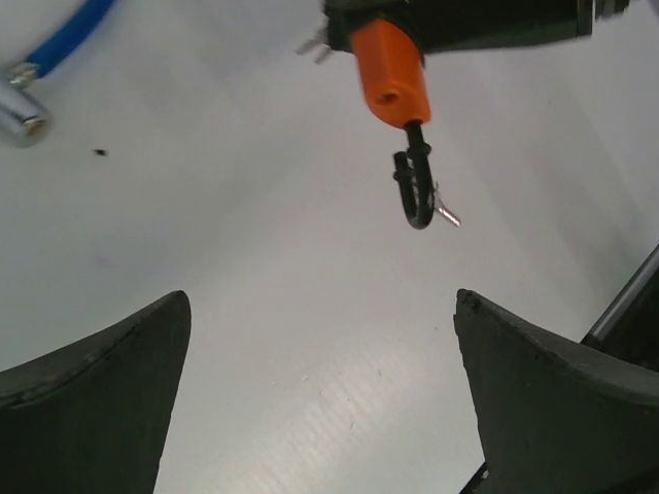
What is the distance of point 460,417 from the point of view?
306 millimetres

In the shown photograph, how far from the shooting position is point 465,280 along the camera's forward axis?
32.5 centimetres

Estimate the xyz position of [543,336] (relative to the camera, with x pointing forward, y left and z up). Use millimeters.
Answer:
(103, -50, -21)

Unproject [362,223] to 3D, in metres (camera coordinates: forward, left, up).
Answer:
(0.302, -0.023, 0.016)

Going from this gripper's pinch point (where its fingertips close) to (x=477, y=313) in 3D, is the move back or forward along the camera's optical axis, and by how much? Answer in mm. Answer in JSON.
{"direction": "back", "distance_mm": 22}

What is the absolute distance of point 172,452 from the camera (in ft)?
0.78

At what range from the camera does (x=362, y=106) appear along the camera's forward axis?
317 mm

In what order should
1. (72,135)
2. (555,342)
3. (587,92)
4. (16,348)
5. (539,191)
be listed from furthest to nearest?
(587,92)
(539,191)
(72,135)
(16,348)
(555,342)

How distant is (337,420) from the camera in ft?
0.90

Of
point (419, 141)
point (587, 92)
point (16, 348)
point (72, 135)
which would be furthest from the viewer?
point (587, 92)

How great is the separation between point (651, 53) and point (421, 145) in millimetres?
438

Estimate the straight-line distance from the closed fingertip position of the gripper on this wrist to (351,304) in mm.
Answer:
143

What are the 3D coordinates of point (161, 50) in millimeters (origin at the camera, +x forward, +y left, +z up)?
(271, 104, 121)

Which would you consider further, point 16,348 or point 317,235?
point 317,235

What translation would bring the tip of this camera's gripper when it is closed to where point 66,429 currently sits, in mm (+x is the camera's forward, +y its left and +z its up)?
(-71, 45, -14)

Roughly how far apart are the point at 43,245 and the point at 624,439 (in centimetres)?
25.9

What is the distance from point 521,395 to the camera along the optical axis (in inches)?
3.89

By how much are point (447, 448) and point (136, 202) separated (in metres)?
0.25

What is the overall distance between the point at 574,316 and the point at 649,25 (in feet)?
1.10

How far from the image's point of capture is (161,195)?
25.8cm

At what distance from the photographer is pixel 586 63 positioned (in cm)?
41.4

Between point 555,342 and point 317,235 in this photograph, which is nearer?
point 555,342

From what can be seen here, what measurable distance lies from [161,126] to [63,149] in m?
0.05

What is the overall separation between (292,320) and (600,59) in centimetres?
39.2

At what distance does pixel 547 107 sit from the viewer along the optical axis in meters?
0.39

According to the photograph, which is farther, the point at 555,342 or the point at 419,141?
the point at 419,141

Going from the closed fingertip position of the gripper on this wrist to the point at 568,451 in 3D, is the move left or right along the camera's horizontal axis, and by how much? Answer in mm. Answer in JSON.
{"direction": "right", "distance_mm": 46}
